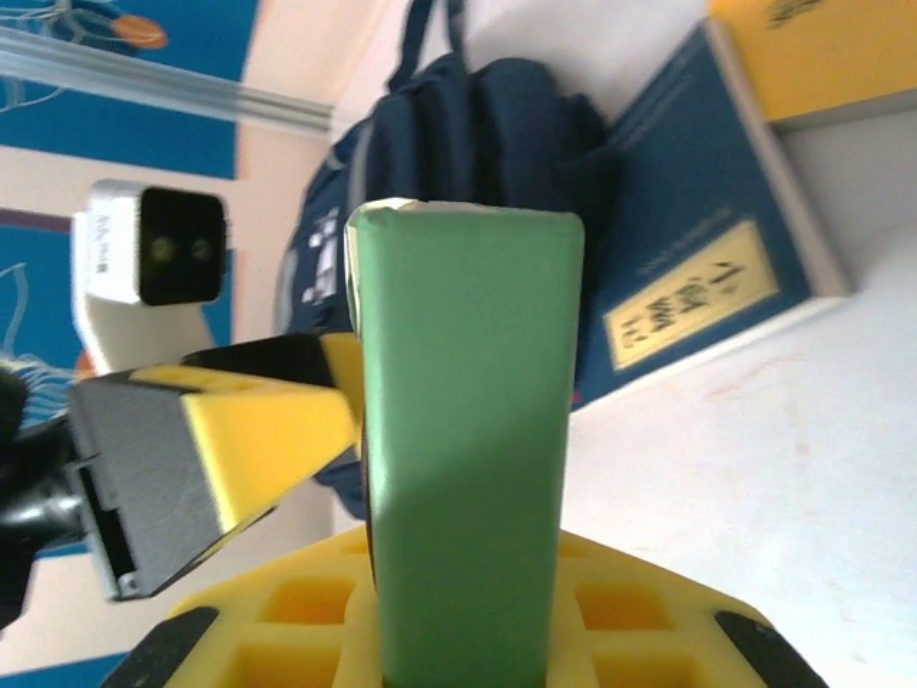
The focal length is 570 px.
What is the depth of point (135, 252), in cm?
18.9
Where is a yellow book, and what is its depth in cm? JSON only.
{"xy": [826, 60], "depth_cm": 19.3}
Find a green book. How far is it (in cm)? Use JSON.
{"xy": [466, 290], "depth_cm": 4.8}
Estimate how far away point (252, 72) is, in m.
0.82
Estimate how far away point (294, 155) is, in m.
0.90
